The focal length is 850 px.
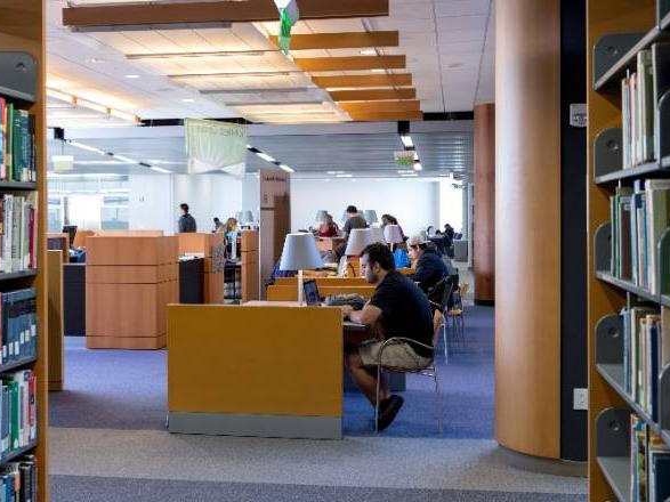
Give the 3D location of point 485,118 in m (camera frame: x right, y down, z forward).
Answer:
(2.36, -2.08, 13.31)

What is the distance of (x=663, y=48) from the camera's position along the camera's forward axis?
7.21ft

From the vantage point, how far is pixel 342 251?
1125 cm

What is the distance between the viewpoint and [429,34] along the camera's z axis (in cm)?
889

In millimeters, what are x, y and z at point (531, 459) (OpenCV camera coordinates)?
(1097, 1164, 4761)

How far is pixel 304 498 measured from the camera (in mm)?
4241

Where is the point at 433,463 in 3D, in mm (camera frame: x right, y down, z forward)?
(563, 1222, 4885)

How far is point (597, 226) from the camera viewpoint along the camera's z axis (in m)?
3.12

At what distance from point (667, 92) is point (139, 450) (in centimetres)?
397

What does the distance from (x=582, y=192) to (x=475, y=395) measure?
2.70 m

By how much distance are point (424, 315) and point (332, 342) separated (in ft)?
2.26

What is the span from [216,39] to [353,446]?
391 cm

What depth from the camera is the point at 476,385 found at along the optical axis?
288 inches

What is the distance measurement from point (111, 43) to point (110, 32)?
51cm

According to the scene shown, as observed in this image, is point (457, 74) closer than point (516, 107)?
No

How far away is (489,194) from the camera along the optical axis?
1335 cm

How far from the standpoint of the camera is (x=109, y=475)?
15.2 feet

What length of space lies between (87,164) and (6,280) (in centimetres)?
2230

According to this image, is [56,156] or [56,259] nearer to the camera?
[56,259]

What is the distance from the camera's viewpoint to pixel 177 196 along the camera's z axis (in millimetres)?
28916

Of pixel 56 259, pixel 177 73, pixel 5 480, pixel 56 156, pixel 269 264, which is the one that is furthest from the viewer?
pixel 56 156

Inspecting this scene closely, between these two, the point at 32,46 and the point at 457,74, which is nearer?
the point at 32,46

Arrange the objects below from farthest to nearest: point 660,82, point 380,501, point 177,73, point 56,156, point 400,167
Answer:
point 400,167 → point 56,156 → point 177,73 → point 380,501 → point 660,82
